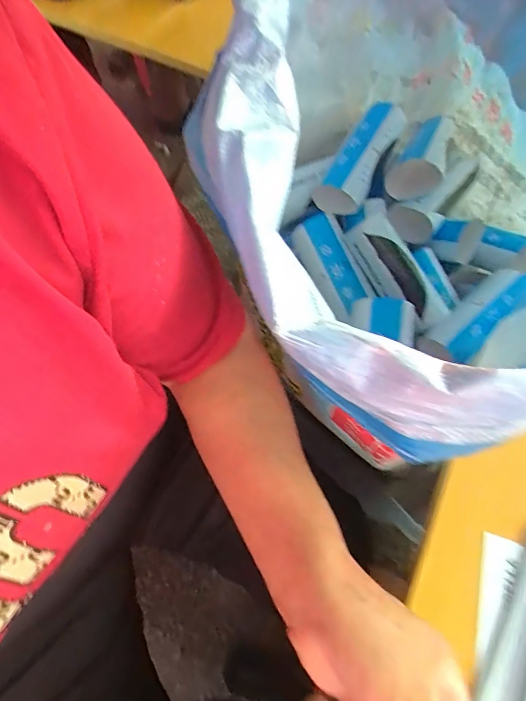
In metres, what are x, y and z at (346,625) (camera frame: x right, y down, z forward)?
(0.040, 0.131, 0.184)

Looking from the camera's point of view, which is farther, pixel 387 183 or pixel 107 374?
pixel 387 183

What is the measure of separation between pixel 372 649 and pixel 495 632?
0.365 ft

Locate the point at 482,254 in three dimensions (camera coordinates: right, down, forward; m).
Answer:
(0.247, -0.108, 0.436)

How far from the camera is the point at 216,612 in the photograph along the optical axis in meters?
0.704

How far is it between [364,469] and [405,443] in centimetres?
39.0

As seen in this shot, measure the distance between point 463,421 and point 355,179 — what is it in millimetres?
321

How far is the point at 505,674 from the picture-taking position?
8.77 inches

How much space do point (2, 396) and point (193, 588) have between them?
72.4 cm

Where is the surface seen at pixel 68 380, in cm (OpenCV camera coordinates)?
(-7.6, 1.2, 15.1)

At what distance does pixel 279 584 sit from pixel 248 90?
29.4cm

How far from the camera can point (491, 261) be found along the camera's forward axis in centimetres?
43.6

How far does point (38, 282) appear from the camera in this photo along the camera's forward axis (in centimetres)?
12.9

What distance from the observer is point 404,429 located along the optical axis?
0.592 feet

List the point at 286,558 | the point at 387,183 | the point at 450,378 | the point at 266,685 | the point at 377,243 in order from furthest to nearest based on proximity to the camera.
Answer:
1. the point at 266,685
2. the point at 387,183
3. the point at 377,243
4. the point at 286,558
5. the point at 450,378

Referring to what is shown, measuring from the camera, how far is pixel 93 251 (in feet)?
0.474

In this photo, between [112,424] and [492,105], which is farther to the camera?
[492,105]

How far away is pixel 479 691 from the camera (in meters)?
0.221

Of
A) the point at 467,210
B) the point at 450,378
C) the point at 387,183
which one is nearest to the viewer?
the point at 450,378

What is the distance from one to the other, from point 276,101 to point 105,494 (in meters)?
0.244

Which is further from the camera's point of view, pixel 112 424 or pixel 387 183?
pixel 387 183

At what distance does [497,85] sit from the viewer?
15.10 inches

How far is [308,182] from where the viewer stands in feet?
1.347
